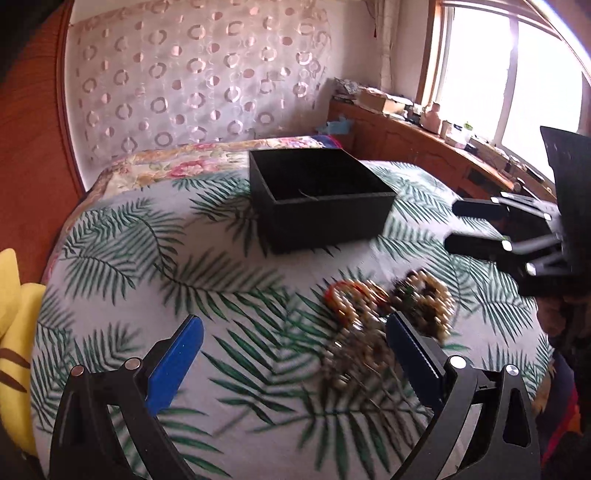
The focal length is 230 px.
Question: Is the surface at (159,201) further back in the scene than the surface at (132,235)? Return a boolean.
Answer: True

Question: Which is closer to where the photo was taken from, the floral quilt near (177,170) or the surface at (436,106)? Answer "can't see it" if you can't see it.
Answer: floral quilt near (177,170)

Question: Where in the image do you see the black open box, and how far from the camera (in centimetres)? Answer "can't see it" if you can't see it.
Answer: (318,199), 18 centimetres

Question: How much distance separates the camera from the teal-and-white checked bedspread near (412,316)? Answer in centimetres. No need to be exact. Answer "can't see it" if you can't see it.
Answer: can't see it

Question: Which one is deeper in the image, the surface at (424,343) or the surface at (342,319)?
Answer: surface at (342,319)

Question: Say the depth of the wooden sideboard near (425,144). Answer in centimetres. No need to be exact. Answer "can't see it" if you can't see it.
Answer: 116

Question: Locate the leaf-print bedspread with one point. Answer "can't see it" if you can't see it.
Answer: (155,266)

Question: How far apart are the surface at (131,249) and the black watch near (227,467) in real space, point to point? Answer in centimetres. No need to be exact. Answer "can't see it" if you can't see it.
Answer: can't see it

